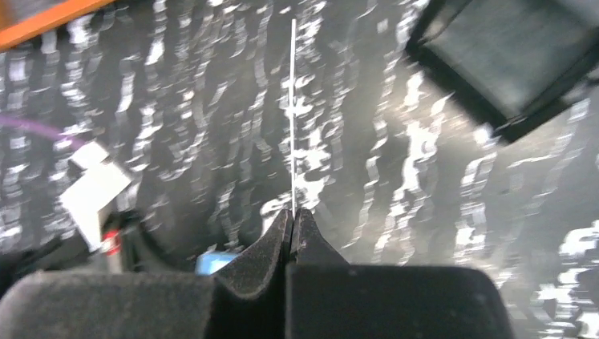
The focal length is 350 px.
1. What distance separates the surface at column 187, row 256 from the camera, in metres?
approximately 0.433 m
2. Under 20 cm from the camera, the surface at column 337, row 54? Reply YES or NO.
NO
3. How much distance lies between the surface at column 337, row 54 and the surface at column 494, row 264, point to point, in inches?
approximately 9.8 in
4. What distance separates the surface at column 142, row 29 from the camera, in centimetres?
approximately 42.6 cm
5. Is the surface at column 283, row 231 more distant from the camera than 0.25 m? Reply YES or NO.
NO
